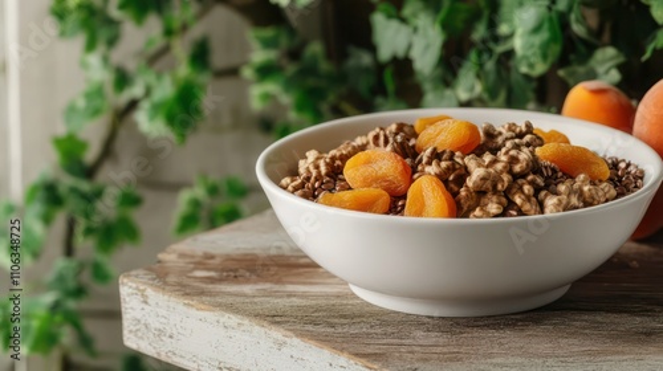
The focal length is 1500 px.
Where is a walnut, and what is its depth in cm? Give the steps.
Pixel: (508, 137)
Opposite edges: (482, 141), (537, 135)
Size in pixels = √((537 − 482)² + (141 − 135)²) = 55 px
True size ≈ 3.1 cm
Depth = focal length × true size ÷ size in pixels = 1500 × 3.1 ÷ 55 = 84.5 cm
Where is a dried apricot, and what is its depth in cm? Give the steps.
Pixel: (574, 160)
Opposite edges: (536, 149), (609, 171)
Size in pixels = √((609 − 536)² + (171 − 149)²) = 76 px
True size ≈ 4.1 cm
Depth = focal length × true size ÷ size in pixels = 1500 × 4.1 ÷ 76 = 80.9 cm
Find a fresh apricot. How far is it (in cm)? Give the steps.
Pixel: (600, 105)
Opposite edges: (566, 94), (634, 114)
Size in pixels = √((634 − 566)² + (114 − 94)²) = 71 px
True size ≈ 4.3 cm
Depth = focal length × true size ÷ size in pixels = 1500 × 4.3 ÷ 71 = 90.8 cm
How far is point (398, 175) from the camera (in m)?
0.789
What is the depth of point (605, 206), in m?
0.762
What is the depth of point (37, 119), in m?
1.262
